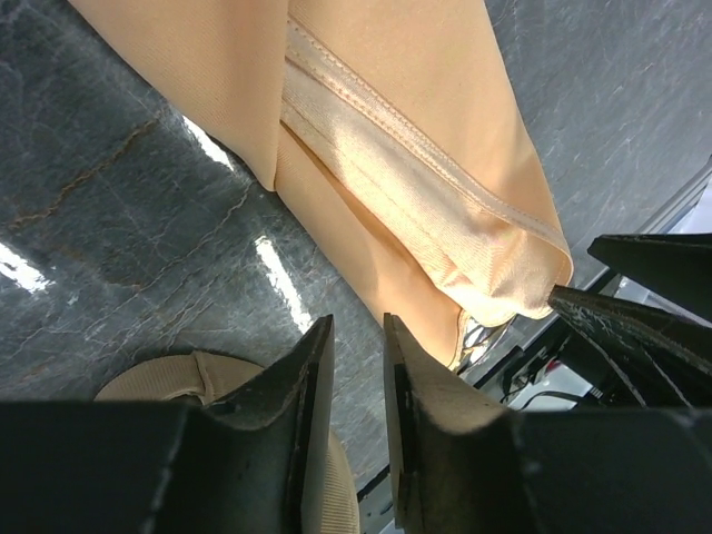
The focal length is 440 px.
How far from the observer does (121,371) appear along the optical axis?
0.460 ft

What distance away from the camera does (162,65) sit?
93 millimetres

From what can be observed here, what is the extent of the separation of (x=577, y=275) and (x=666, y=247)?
0.923 ft

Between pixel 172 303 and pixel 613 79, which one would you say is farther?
pixel 613 79

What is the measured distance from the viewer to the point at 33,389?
124 millimetres

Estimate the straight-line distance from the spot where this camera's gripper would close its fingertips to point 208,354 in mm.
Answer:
56

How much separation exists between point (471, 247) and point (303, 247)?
0.245 ft

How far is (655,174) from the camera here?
0.40 m

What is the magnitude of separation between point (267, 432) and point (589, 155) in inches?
11.41

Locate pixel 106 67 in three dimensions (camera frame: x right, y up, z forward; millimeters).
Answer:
(-56, 44, 94)

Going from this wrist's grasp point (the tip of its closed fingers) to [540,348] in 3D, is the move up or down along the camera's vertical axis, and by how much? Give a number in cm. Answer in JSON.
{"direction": "down", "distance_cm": 6.3}

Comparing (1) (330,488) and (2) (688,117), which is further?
(2) (688,117)

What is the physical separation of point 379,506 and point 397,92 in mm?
392

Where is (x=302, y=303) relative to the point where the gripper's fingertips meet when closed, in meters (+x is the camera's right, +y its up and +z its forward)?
(-0.023, 0.004, 0.030)

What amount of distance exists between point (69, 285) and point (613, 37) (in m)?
0.26

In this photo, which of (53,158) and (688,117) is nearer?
(53,158)

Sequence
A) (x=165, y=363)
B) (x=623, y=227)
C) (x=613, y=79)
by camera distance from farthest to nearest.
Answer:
(x=623, y=227) > (x=613, y=79) > (x=165, y=363)

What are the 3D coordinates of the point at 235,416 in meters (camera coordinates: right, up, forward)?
(-0.019, -0.022, 0.066)

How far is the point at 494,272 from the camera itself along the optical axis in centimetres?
20.6

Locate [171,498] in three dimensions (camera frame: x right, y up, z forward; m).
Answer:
(-0.018, -0.021, 0.040)

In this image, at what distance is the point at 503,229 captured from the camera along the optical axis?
19.6 centimetres

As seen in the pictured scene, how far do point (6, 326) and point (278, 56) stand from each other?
0.317ft

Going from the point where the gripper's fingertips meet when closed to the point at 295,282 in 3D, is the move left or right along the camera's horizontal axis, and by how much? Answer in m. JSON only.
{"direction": "left", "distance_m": 0.024}

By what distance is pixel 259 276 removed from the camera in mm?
156

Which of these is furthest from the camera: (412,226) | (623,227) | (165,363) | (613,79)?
(623,227)

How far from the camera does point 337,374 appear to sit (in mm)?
228

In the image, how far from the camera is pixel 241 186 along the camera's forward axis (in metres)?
0.13
